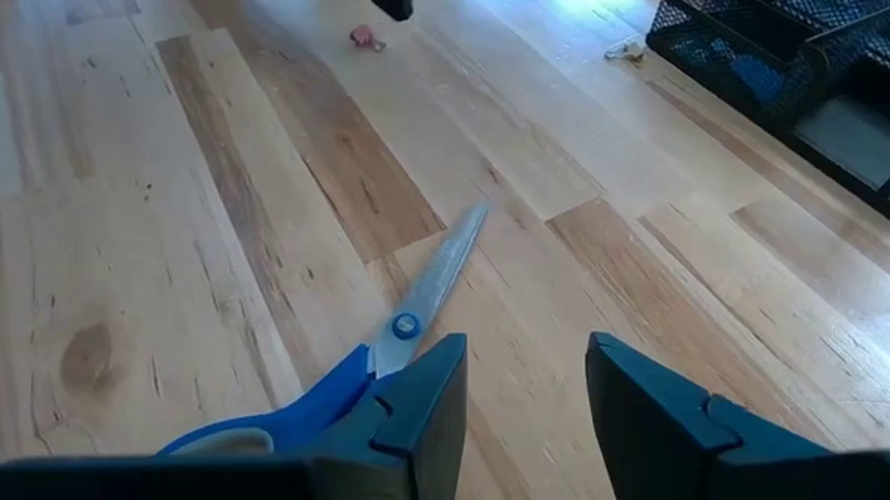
If a vertical line through the gripper splits the frame and I delete the piece holding the blue-handled scissors at [280, 431], is it the left or right piece that gets deleted? left
On a centred gripper, which side is a bumper pad against the blue-handled scissors at [280, 431] least needed, left or right? right
